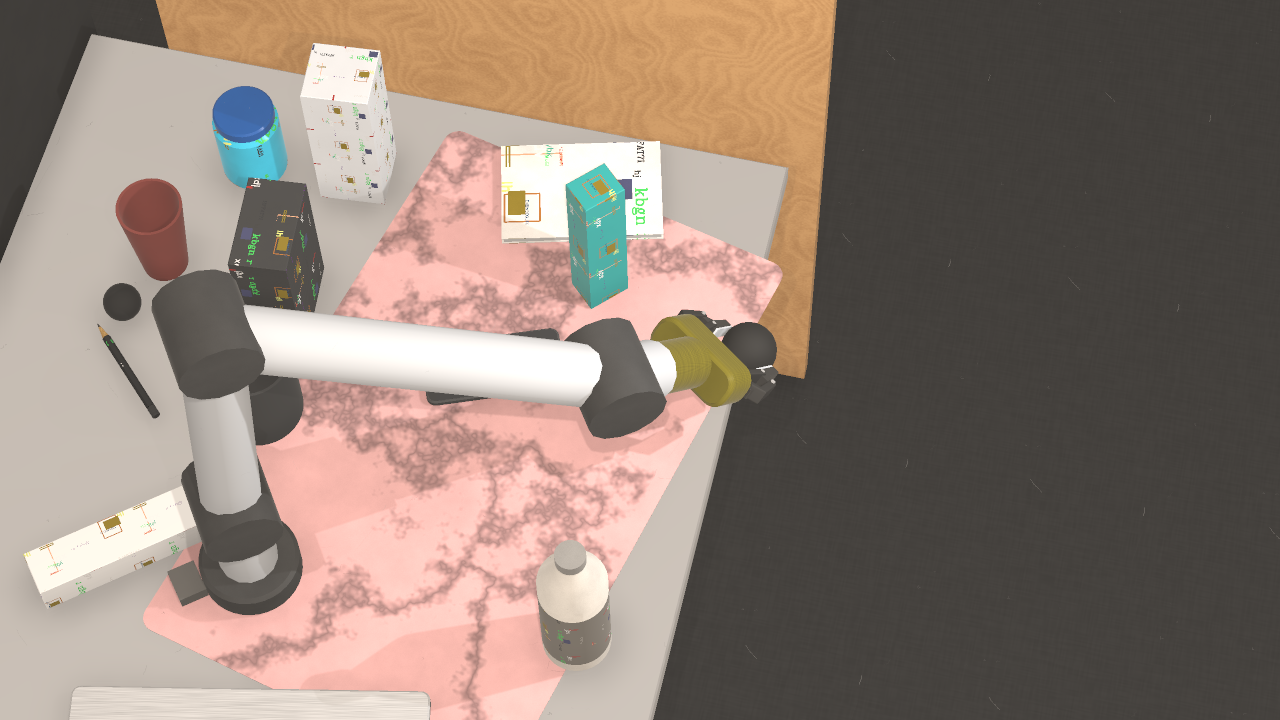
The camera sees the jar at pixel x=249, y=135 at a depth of 9.8 ft.
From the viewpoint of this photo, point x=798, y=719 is 12.0 ft away.
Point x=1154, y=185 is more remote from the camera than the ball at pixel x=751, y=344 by 3.9 ft.
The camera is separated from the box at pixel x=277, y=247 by 9.3 ft.
